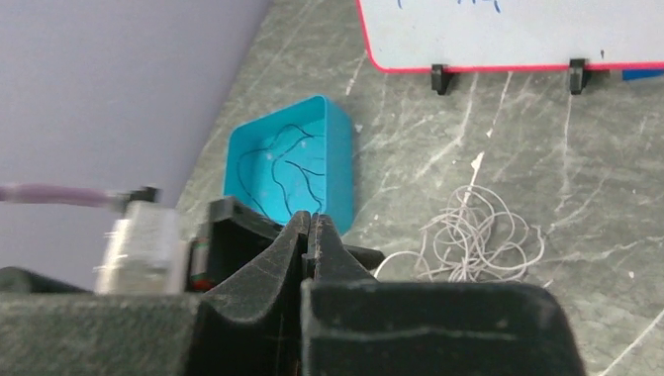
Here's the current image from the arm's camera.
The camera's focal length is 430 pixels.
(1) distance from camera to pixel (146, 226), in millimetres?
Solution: 199 millimeters
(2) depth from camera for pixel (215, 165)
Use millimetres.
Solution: 750 millimeters
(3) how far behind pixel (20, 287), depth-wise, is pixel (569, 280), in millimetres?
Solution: 172 millimeters
